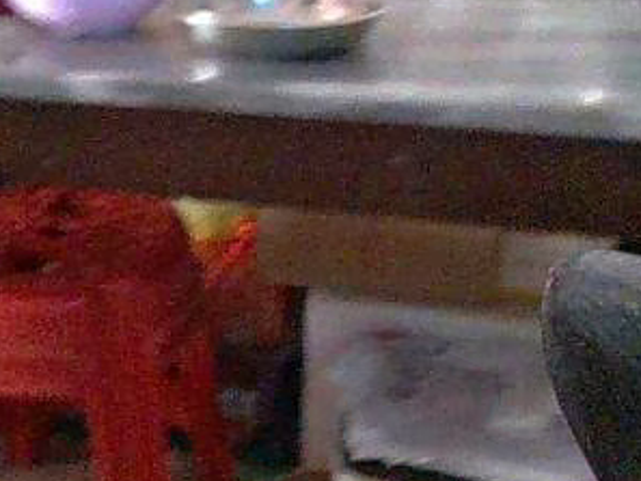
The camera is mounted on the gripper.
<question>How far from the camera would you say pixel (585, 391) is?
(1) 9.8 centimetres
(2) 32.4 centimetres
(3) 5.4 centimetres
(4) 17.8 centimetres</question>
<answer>1</answer>
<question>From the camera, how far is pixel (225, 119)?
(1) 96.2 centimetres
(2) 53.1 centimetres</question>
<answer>2</answer>
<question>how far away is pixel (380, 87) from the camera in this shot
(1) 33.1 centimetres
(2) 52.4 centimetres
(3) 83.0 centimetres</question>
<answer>2</answer>
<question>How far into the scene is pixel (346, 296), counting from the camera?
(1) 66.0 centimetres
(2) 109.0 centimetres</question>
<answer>2</answer>
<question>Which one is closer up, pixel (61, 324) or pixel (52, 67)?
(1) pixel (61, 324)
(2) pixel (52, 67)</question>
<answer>2</answer>
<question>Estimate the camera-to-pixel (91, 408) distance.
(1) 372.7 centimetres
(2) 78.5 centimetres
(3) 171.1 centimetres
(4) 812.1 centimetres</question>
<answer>2</answer>
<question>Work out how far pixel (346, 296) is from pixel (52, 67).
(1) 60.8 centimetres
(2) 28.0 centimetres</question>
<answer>1</answer>
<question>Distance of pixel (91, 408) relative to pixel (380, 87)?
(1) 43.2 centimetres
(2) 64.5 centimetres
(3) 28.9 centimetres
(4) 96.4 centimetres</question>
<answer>1</answer>
